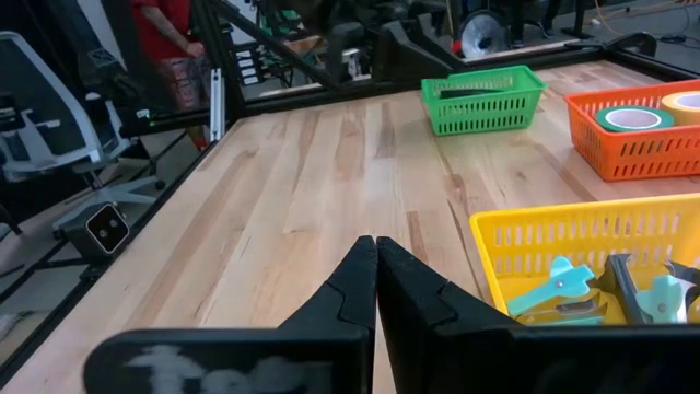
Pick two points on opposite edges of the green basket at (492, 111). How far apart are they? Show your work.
Actual span ≈ 13.7 cm
Edge pixels: (429, 109), (540, 94)
Apparent span = sqrt((540 - 429)^2 + (109 - 94)^2) = 112 px
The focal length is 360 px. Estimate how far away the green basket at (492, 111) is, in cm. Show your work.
Depth = focal length * actual span / apparent span = 360 * 13.7 / 112 = 44.0 cm
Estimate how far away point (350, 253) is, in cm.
9.3
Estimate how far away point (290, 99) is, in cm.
74.5
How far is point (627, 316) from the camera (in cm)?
20.5
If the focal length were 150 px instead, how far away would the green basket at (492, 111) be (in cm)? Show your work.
Depth = focal length * actual span / apparent span = 150 * 13.7 / 112 = 18.3 cm
